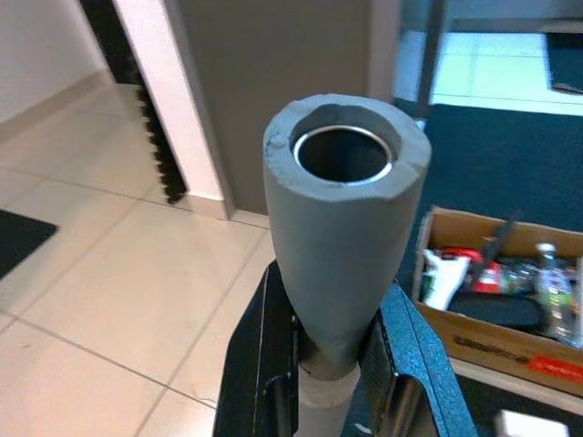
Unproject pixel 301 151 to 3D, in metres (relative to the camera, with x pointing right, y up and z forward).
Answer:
(0.002, 0.011, 0.066)

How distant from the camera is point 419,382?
0.066 meters

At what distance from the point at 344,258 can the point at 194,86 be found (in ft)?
3.308

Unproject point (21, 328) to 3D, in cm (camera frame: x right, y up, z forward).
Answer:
(-73.4, -31.0, 99.7)

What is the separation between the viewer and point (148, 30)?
2.971 ft

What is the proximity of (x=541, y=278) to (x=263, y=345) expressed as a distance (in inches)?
37.93

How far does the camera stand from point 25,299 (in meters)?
1.062

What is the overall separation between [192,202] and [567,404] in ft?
3.635

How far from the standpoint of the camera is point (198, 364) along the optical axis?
0.896 meters

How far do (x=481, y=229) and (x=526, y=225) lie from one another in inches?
3.82

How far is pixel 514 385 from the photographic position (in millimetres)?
778

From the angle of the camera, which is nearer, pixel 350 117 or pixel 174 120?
pixel 350 117

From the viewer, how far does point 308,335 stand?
7.7 cm

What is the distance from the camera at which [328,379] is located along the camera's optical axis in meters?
0.094

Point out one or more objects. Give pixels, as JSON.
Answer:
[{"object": "broom handle", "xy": [343, 218]}]

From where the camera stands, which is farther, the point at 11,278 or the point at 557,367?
the point at 11,278

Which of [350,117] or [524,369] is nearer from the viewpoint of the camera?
[350,117]

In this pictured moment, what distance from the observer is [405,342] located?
7.1 centimetres
